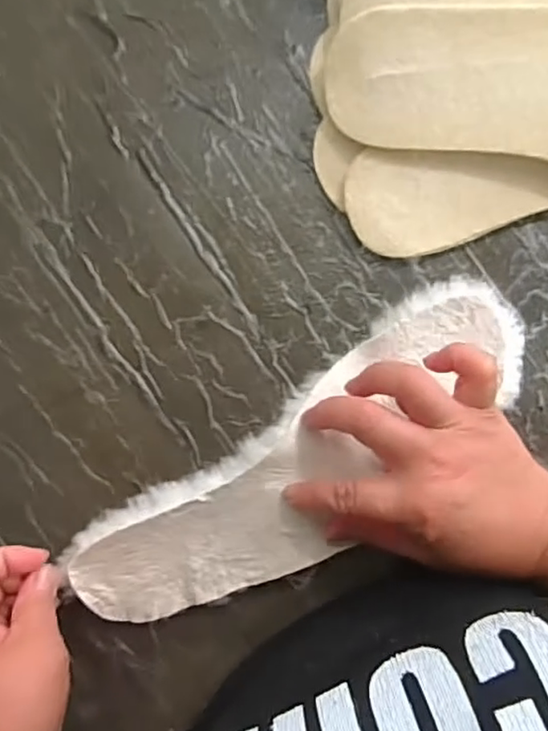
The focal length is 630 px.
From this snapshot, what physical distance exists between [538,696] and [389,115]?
0.29 m

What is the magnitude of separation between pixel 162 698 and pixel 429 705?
0.22m

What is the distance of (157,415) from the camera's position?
39.2cm

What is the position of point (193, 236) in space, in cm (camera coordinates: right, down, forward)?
(-4.5, -7.3, 39.2)

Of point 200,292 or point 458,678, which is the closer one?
point 458,678

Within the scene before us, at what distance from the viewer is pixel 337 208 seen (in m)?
0.37

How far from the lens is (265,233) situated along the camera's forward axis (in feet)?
1.26

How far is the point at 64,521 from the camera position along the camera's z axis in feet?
1.29

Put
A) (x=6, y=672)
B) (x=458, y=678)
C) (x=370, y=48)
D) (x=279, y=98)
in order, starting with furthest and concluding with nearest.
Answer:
1. (x=279, y=98)
2. (x=370, y=48)
3. (x=6, y=672)
4. (x=458, y=678)

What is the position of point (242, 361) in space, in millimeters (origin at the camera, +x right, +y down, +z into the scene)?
(-17, 1, 382)

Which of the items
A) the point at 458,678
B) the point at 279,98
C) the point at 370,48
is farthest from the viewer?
the point at 279,98

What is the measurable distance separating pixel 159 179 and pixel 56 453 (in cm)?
17.8

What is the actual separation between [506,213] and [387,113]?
0.08 metres

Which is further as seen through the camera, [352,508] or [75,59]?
[75,59]

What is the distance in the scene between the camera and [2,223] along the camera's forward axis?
0.41 meters

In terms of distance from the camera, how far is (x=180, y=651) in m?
0.38

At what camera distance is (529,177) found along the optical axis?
34.1cm

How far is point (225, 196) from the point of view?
389 millimetres

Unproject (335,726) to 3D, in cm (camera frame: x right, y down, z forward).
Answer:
(2.4, 14.1, 22.7)

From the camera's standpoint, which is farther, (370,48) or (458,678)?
(370,48)

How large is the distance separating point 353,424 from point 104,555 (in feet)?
0.57

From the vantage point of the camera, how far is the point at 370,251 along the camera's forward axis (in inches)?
14.47
